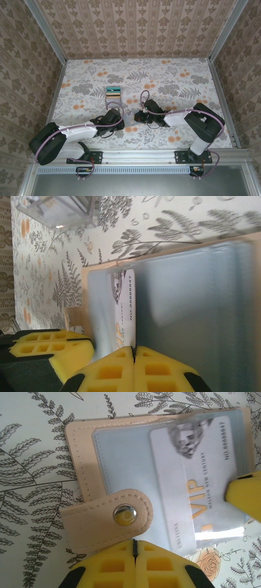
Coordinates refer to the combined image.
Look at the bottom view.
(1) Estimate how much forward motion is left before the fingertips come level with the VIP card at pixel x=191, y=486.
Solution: Still 0.030 m.
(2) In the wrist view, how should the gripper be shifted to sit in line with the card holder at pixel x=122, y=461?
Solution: 0.007 m left and 0.046 m up to line up with the card holder at pixel x=122, y=461.
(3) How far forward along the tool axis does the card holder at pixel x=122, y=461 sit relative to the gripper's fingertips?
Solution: Approx. 0.021 m.
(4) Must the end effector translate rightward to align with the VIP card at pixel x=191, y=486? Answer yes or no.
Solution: Yes.
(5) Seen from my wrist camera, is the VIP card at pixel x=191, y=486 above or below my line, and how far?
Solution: Looks like 0.027 m up.
